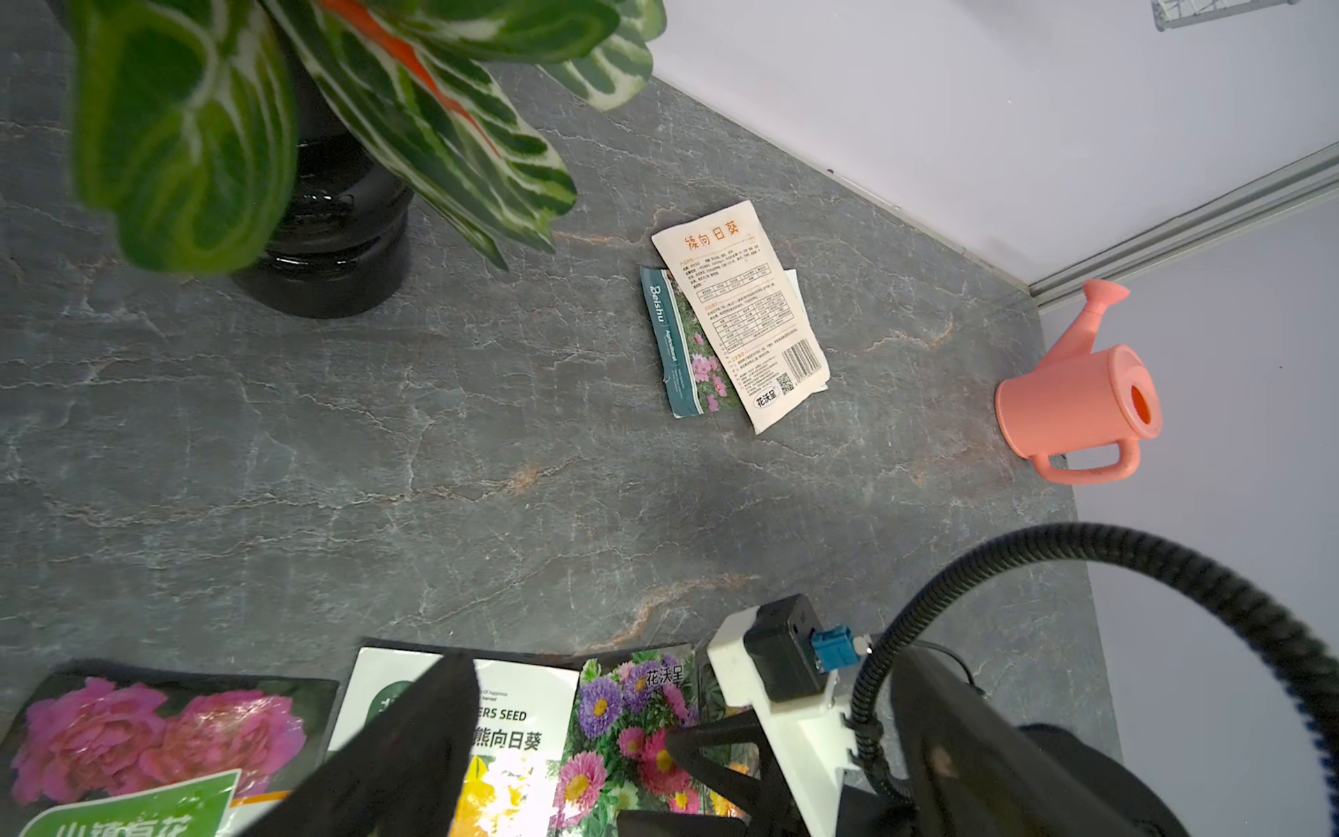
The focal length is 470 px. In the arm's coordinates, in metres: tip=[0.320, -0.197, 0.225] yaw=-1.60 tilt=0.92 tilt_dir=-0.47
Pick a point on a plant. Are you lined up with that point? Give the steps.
Plant: pixel (183, 91)
Going straight down, the gripper lands at: (494, 620)
Offset right in the picture ≈ -0.090 m
Offset up in the picture ≈ 0.080 m
Picture right, in the arm's axes = (cos(yaw), sin(yaw)) = (cos(-1.60), sin(-1.60)) = (-0.029, -1.000)
Picture up, in the arm's axes = (-sin(yaw), cos(yaw)) = (1.000, -0.029)
Move = offset right × picture right + offset up × picture up = -0.090 × (-0.029, -1.000) + 0.080 × (1.000, -0.029) = (0.083, 0.088) m
Goal = tip + move = (0.320, -0.197) + (0.083, 0.088) = (0.403, -0.109) m
Length of the move = √(0.083² + 0.088²) = 0.121 m
Lined up (within 0.02 m)? 0.121 ≥ 0.02, so no
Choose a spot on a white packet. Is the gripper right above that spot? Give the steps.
White packet: pixel (718, 254)
Going straight down, the gripper lands at: (494, 620)
Offset right in the picture ≈ 0.147 m
Offset up in the picture ≈ 0.269 m
Picture right, in the arm's axes = (cos(yaw), sin(yaw)) = (cos(-1.60), sin(-1.60)) = (-0.029, -1.000)
Picture up, in the arm's axes = (-sin(yaw), cos(yaw)) = (1.000, -0.029)
Move = offset right × picture right + offset up × picture up = 0.147 × (-0.029, -1.000) + 0.269 × (1.000, -0.029) = (0.265, -0.155) m
Goal = tip + move = (0.320, -0.197) + (0.265, -0.155) = (0.585, -0.352) m
Length of the move = √(0.265² + (-0.155)²) = 0.307 m
Lined up (within 0.02 m)? 0.307 ≥ 0.02, so no
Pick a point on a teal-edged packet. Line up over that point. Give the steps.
Teal-edged packet: pixel (699, 388)
Going straight down, the gripper lands at: (494, 620)
Offset right in the picture ≈ 0.132 m
Offset up in the picture ≈ 0.153 m
Picture right, in the arm's axes = (cos(yaw), sin(yaw)) = (cos(-1.60), sin(-1.60)) = (-0.029, -1.000)
Picture up, in the arm's axes = (-sin(yaw), cos(yaw)) = (1.000, -0.029)
Move = offset right × picture right + offset up × picture up = 0.132 × (-0.029, -1.000) + 0.153 × (1.000, -0.029) = (0.149, -0.136) m
Goal = tip + move = (0.320, -0.197) + (0.149, -0.136) = (0.469, -0.333) m
Length of the move = √(0.149² + (-0.136)²) = 0.202 m
Already lined up (within 0.02 m)? 0.202 ≥ 0.02, so no
